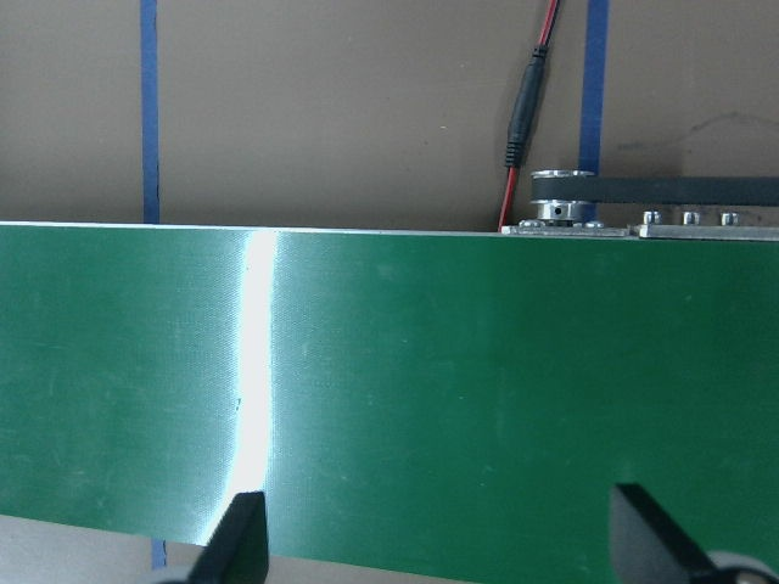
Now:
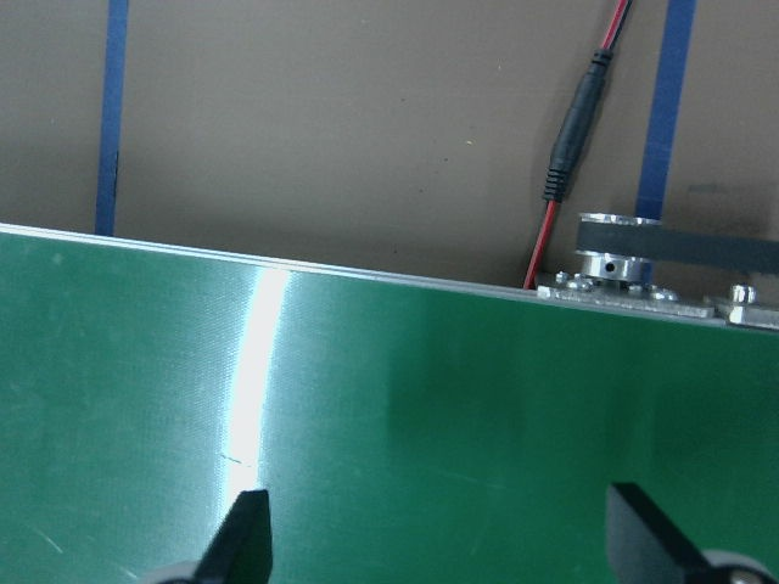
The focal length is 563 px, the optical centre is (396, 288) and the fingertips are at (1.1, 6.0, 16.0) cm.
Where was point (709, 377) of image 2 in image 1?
[630, 279]
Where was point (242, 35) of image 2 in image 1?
[253, 58]
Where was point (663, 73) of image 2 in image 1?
[589, 59]
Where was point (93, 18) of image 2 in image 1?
[127, 53]
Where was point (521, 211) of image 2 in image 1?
[489, 178]
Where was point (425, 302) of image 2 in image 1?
[399, 248]
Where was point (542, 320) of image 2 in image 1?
[504, 251]
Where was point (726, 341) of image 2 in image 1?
[639, 251]
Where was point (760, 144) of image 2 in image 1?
[669, 108]
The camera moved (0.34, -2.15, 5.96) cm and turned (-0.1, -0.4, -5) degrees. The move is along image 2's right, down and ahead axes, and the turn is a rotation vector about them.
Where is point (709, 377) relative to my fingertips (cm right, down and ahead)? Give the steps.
Match in image 1: (630, 279)
Lens distortion: small
With the camera's turn undone = (630, 279) rotated by (0.1, 0.4, 5) degrees = (635, 299)
Parallax in y = 299 − 377 = -78 px
Pixels from centre = 299 − 288 = 11 px
Depth = (focal length × move down − pixels from centre × move ahead) ÷ parallax = (563 × (-2.15) − 11 × 5.96) ÷ (-78) = (-1210.45 − 65.56) ÷ (-78) = -1276.01 ÷ (-78) = 16.4 cm
Right of the camera = (x − centre x) × depth ÷ focal length = (709 − 396) × 16.4 ÷ 563 = 9.1 cm
Down from the camera = (y − centre y) × depth ÷ focal length = (377 − 288) × 16.4 ÷ 563 = 2.6 cm
Offset = (right, down, depth) − fingertips = (9.1, 2.6, 16.4) − (1.1, 6.0, 16.0) = (8.0, -3.4, 0.4) cm
Between the fingers? no
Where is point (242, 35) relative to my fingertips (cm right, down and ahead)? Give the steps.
Match in image 1: (253, 58)
Lens distortion: small
With the camera's turn undone = (253, 58) rotated by (0.1, 0.4, 5) degrees = (278, 46)
Parallax in x = 278 − 242 = 36 px
Pixels from centre = 278 − 396 = -118 px
Depth = (focal length × move right − pixels from centre × move ahead) ÷ parallax = (563 × 0.34 − (-118) × 5.96) ÷ 36 = (191.42 − (-703.28)) ÷ 36 = 894.7 ÷ 36 = 24.9 cm
Right of the camera = (x − centre x) × depth ÷ focal length = (242 − 396) × 24.9 ÷ 563 = -6.8 cm
Down from the camera = (y − centre y) × depth ÷ focal length = (35 − 288) × 24.9 ÷ 563 = -11.2 cm
Offset = (right, down, depth) − fingertips = (-6.8, -11.2, 24.9) − (1.1, 6.0, 16.0) = (-7.9, -17.2, 8.9) cm
Between the fingers? no
